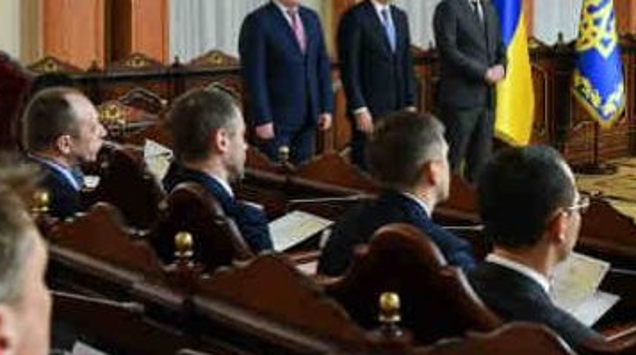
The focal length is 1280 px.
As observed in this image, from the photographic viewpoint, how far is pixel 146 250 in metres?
2.65

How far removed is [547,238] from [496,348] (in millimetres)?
531

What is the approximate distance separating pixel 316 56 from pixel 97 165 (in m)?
1.62

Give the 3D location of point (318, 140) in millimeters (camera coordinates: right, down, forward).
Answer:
(1, -231, 7929)

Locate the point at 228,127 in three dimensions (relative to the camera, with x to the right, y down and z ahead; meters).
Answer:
(-0.23, -0.13, 3.38)

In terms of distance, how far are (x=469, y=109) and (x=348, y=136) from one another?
166 cm

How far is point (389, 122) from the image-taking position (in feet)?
9.80

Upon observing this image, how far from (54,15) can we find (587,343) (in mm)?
6250

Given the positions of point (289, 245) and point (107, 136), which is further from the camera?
point (107, 136)

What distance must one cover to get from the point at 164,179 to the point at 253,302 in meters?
1.45

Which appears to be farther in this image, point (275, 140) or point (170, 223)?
point (275, 140)

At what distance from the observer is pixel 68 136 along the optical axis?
3805 mm

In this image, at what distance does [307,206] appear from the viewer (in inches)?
164

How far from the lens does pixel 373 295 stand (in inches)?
85.2

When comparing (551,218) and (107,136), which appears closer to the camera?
(551,218)

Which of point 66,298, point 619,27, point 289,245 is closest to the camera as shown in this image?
point 66,298

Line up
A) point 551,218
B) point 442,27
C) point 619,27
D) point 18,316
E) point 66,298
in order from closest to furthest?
point 18,316
point 551,218
point 66,298
point 442,27
point 619,27

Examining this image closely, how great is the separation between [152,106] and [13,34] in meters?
1.12

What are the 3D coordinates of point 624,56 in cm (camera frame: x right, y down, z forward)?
(244, -96, 1019)

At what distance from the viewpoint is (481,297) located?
7.20ft

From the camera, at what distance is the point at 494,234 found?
2.28 metres

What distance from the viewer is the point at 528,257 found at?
2.26 metres

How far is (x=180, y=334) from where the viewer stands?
2.43 meters
